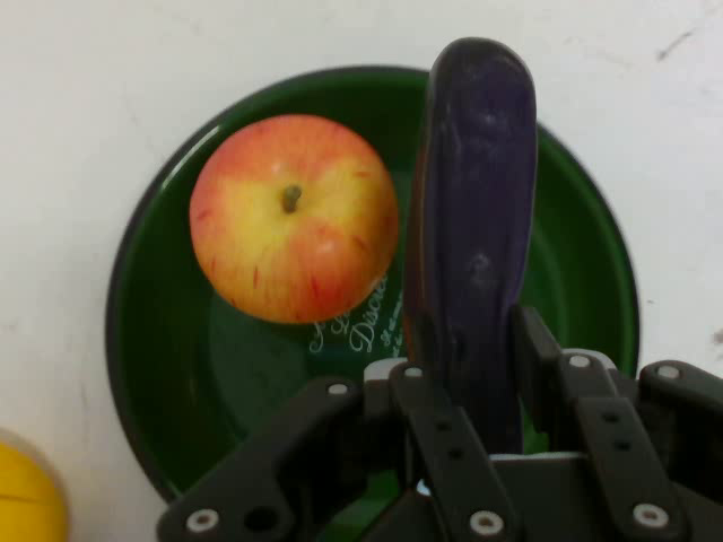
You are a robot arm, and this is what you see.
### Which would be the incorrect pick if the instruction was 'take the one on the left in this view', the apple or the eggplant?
the eggplant

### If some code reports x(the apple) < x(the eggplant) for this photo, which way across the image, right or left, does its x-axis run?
right

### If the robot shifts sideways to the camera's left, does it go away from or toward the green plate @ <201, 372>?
toward

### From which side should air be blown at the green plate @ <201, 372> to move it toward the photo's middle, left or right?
left

